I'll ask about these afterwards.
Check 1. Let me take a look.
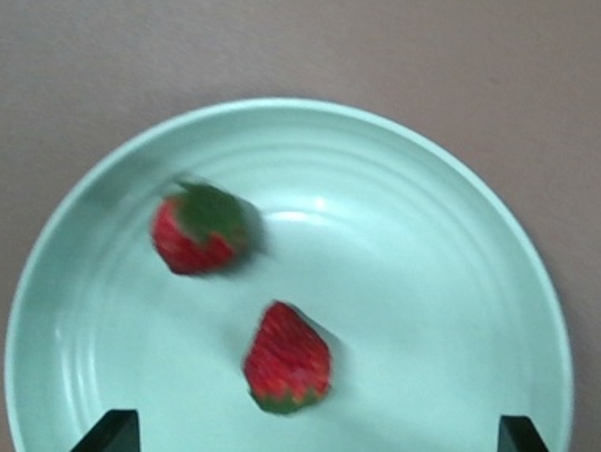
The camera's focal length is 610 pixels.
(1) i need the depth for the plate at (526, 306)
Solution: 20cm.
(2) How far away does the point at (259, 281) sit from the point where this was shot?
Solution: 23cm.
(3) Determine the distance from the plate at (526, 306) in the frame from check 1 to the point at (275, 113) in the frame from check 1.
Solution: 11cm.
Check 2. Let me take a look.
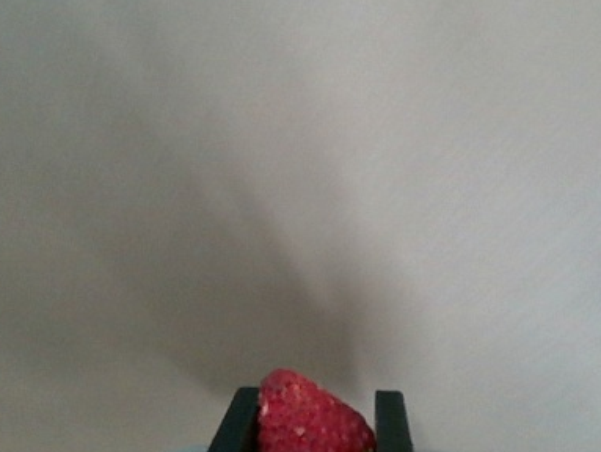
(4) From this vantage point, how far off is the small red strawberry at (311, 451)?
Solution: 13cm.
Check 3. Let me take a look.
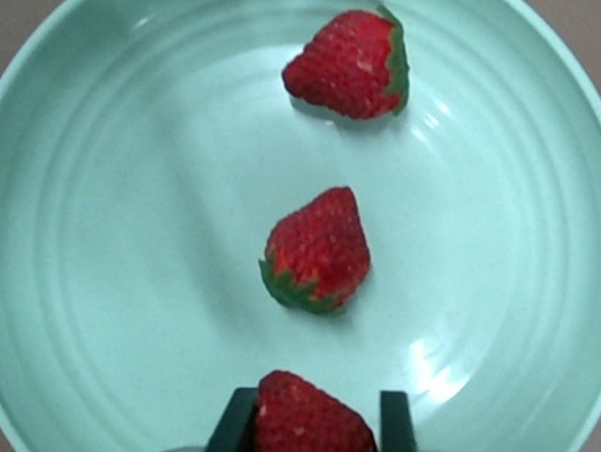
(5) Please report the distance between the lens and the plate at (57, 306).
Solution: 20cm.
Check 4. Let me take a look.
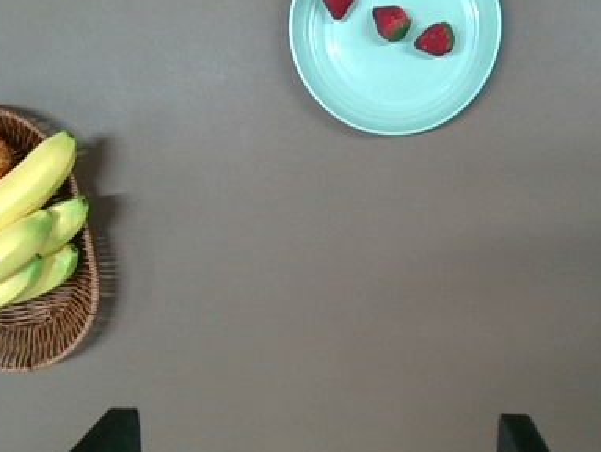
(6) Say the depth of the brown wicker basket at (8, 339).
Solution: 69cm.
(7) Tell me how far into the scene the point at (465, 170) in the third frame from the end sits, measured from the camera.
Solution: 16cm.
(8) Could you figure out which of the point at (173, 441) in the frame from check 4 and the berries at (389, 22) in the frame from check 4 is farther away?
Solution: The point at (173, 441) in the frame from check 4.
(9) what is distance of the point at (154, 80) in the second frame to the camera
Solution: 17cm.
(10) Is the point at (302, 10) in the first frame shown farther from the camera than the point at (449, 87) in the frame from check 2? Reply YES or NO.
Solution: YES.
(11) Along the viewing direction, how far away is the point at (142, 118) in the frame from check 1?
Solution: 24cm.
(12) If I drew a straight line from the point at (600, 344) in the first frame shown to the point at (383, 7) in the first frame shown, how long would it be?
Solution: 15cm.
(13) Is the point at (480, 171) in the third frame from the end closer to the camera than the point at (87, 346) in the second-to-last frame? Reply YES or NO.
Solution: YES.
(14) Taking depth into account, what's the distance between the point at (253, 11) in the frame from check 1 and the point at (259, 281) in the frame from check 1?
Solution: 10cm.
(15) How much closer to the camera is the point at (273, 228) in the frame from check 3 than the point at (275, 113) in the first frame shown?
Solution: 3cm.
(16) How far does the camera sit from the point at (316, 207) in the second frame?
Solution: 17cm.
